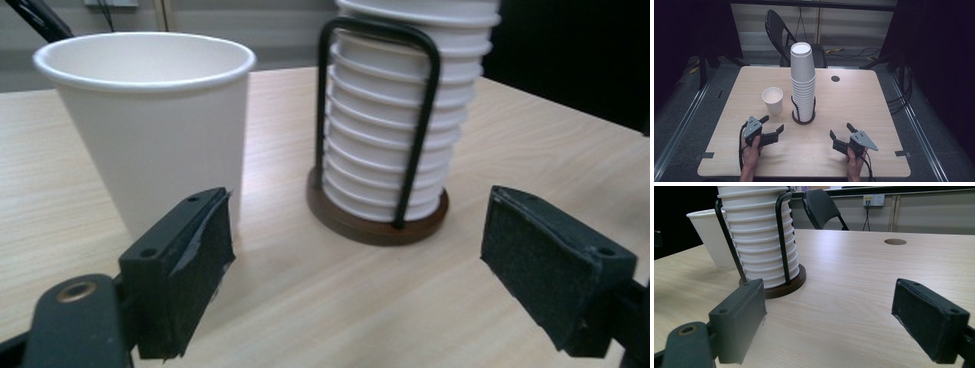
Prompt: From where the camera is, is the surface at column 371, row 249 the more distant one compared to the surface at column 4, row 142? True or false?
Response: false

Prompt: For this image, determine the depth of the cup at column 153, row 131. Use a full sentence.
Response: The cup at column 153, row 131 is at a depth of 133 mm.

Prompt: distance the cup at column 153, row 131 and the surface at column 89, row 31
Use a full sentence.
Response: Going straight from the cup at column 153, row 131 to the surface at column 89, row 31 covers 1456 mm.

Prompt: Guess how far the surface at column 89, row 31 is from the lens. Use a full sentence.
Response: Seen from the camera, the surface at column 89, row 31 lies at a depth of 1219 mm.

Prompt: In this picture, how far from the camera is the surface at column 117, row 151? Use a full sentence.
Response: The distance from the camera to the surface at column 117, row 151 comes out to 137 mm.

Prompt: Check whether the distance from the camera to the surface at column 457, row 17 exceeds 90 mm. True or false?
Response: true

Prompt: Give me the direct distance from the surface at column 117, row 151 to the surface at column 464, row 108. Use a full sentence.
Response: Taking depth into account, the surface at column 117, row 151 and the surface at column 464, row 108 are 178 mm apart.

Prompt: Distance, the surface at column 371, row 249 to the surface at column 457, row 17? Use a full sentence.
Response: The segment joining the surface at column 371, row 249 and the surface at column 457, row 17 has a length of 138 mm.

